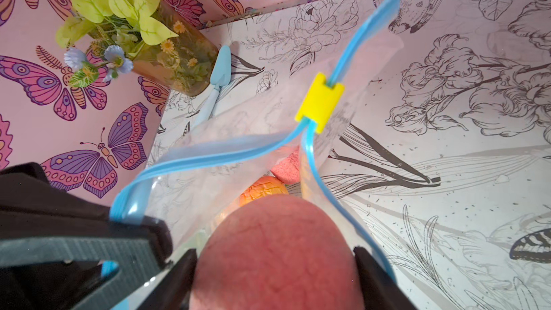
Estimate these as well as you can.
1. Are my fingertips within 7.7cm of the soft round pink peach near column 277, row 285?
Yep
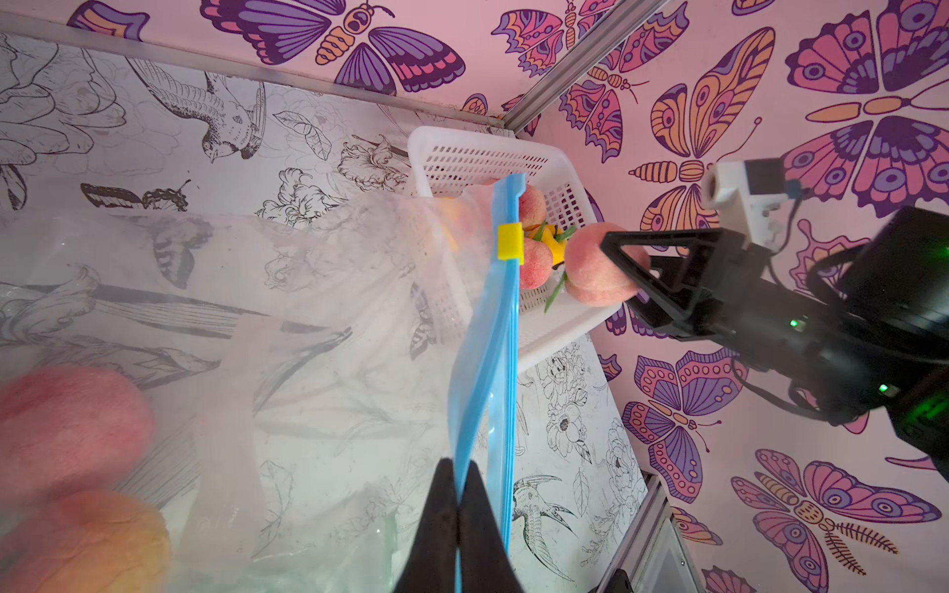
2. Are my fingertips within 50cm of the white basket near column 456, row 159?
Yep
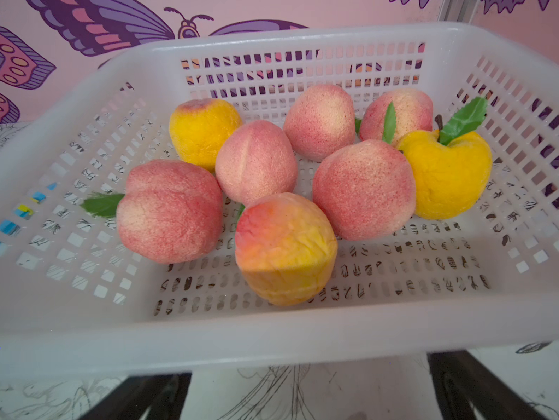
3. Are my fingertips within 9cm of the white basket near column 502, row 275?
Nope
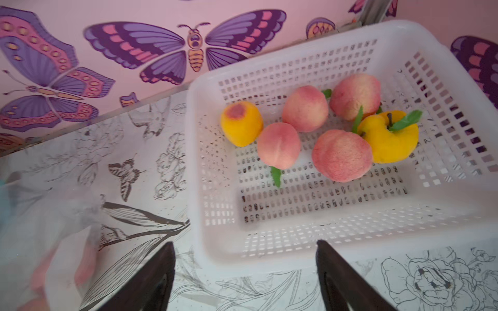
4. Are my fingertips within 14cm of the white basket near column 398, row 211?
Nope
